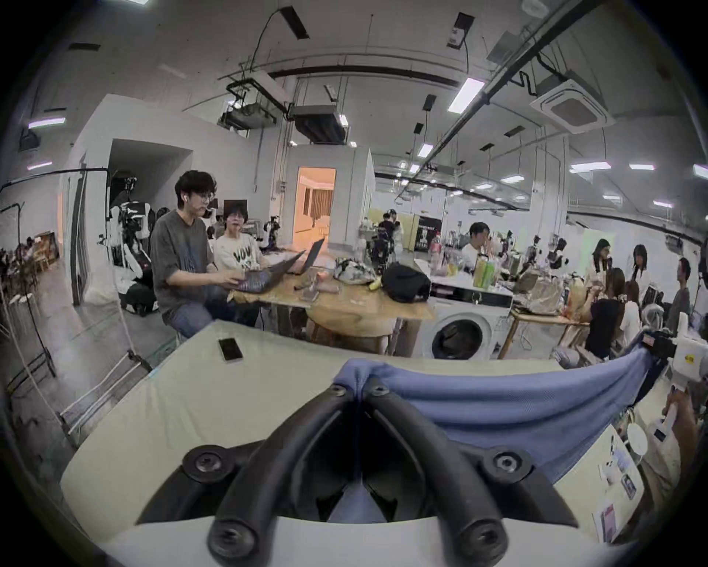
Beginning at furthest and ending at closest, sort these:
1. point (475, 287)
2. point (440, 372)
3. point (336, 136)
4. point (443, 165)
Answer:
point (443, 165) → point (336, 136) → point (475, 287) → point (440, 372)

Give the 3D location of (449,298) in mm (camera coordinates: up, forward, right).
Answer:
(-77, 1099, 534)

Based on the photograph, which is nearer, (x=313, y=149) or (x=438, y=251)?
(x=438, y=251)

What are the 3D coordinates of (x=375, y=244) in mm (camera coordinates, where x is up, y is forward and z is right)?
(454, 2337, 244)

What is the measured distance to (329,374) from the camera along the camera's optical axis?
0.73 metres

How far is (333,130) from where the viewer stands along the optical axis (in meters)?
4.22

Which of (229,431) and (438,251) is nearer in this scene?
(229,431)

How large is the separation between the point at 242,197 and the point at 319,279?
5.02 m

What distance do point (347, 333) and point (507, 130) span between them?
827.6 centimetres

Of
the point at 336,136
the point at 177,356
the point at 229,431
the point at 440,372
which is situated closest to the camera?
the point at 229,431

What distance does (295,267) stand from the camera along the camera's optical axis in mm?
1248

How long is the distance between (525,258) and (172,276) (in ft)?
20.37

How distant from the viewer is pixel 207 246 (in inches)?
44.88

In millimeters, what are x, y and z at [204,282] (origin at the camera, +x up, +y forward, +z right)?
(7, 910, -777)

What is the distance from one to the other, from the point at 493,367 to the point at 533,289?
2.799 ft

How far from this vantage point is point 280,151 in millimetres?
4799

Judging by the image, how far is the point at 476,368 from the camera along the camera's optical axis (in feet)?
2.72

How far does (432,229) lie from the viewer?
23.099ft

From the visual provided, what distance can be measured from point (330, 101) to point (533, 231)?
7.42m

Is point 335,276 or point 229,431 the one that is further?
point 335,276

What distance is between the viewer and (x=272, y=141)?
453.2 centimetres

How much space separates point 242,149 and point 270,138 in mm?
814

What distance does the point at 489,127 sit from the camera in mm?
4784
